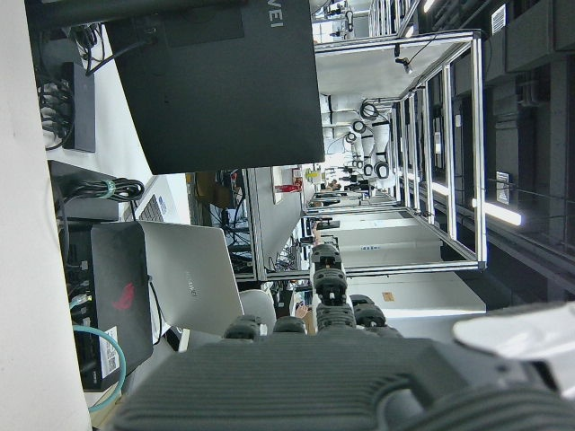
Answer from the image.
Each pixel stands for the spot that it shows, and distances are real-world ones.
**How much distance lies between pixel (238, 130) and pixel (43, 165), point to point?**
29.4cm

**Determine the distance from the dark palm near (341, 385) to pixel (250, 382).**
1.9cm

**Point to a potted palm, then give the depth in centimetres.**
not in the image

**At what distance from the camera does pixel (353, 376) appear?**
8.2cm

